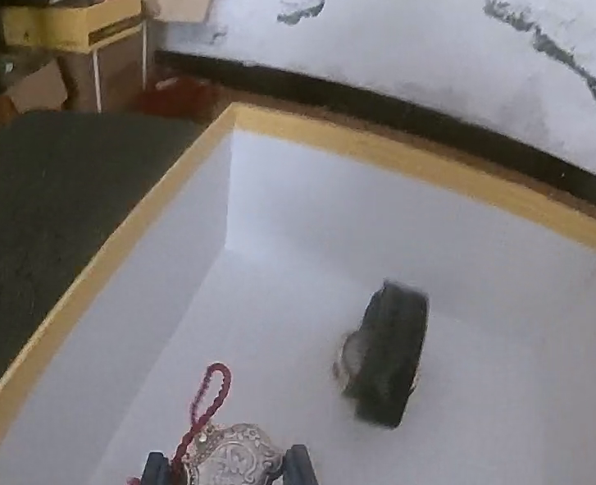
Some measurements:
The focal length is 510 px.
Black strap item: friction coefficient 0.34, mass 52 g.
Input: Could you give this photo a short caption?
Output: Silver pendant and black-strapped watch in a box
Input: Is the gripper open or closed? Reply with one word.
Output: Open
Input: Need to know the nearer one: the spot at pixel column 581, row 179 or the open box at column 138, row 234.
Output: the open box at column 138, row 234
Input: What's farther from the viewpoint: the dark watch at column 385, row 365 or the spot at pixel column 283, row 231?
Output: The spot at pixel column 283, row 231 is the more distant one.
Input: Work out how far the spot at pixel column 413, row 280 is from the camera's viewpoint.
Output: 318mm.
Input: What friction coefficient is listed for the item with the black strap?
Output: 0.34
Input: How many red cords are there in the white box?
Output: There is one red cord in the box.
